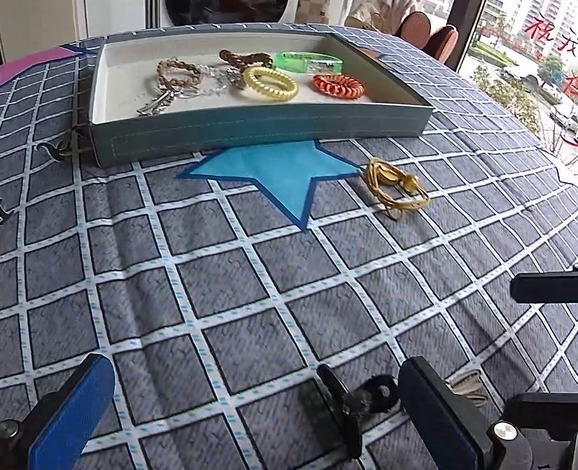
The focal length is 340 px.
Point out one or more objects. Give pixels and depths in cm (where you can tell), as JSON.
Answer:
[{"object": "black clip", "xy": [353, 406], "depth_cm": 12.9}, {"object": "gold cord bracelet", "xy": [395, 187]}, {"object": "beige hair tie", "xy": [469, 387]}, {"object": "checked tablecloth", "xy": [196, 280], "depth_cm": 16.3}, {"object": "grey-blue tray", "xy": [251, 134], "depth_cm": 23.7}]

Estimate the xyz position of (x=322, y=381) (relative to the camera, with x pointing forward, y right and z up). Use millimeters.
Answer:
(140, 16, -64)

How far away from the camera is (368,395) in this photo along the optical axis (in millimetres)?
136

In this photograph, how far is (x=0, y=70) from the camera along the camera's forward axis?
312 mm

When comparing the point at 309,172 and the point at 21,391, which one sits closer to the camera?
the point at 21,391

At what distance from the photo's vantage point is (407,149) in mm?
288

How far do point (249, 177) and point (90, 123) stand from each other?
11.2 cm

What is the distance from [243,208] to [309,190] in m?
0.048

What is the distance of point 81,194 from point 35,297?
2.98 inches

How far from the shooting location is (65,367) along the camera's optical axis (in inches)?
4.72

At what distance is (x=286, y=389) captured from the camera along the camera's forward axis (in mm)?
136

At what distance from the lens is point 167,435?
113mm

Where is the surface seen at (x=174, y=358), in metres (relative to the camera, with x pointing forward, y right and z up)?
(0.134, -0.049, -0.053)

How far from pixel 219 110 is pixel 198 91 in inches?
3.84

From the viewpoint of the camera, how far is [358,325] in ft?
0.538

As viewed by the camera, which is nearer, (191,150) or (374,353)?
(374,353)

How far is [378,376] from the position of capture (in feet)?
0.479

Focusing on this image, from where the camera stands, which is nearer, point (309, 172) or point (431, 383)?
point (431, 383)
